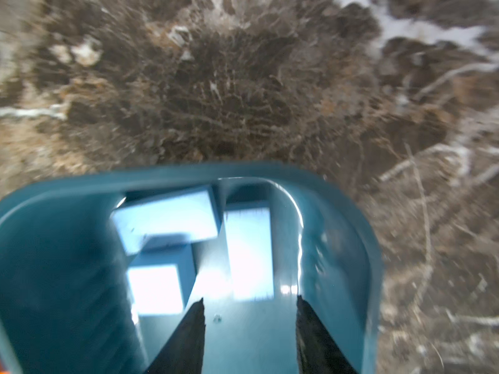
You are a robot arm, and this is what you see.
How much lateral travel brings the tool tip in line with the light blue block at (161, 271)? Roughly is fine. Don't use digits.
left: five centimetres
